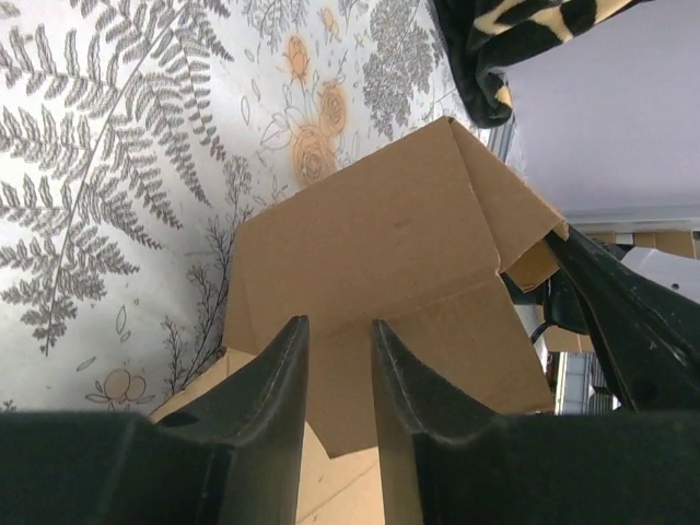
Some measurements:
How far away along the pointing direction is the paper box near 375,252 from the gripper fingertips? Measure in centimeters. Roughly 2.1 cm
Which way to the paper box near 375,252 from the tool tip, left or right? Right
